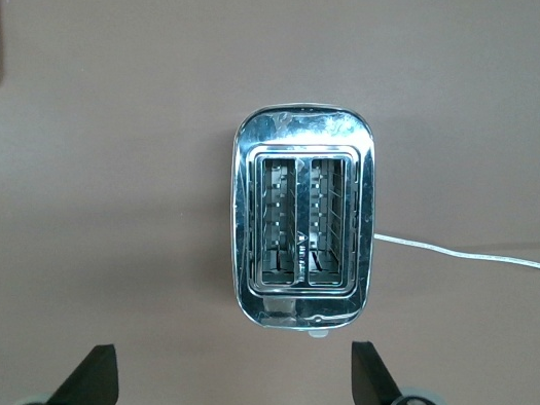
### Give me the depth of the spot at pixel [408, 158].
Approximately 23.6 inches.

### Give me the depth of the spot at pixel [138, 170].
Approximately 23.9 inches.

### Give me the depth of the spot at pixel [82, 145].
Approximately 23.7 inches.

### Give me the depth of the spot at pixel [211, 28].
Approximately 22.8 inches.

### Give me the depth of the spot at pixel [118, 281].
Approximately 24.7 inches.

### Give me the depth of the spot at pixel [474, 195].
Approximately 23.8 inches.

